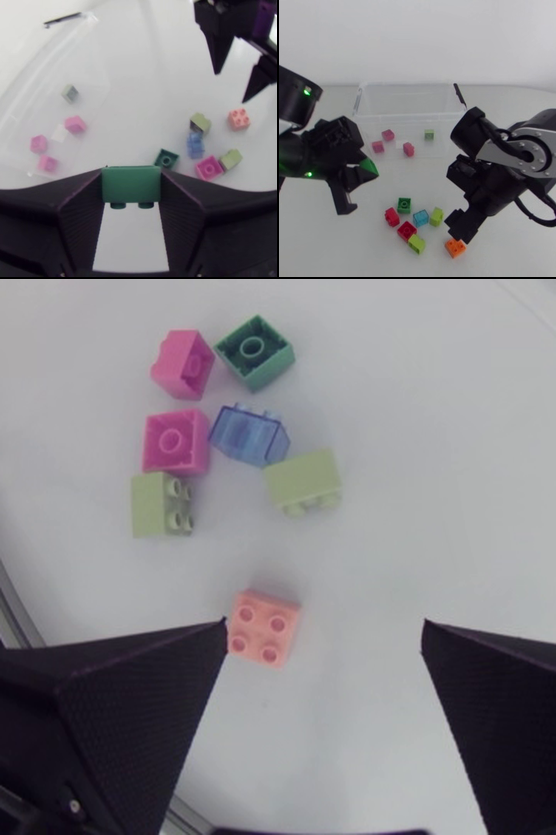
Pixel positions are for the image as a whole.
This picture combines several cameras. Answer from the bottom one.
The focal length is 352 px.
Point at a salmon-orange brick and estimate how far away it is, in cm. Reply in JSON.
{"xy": [263, 627], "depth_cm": 16.3}
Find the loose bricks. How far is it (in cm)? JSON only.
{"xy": [247, 432], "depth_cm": 15.4}
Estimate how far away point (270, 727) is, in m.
0.181
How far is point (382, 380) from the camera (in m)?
0.181
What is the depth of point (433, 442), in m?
0.180
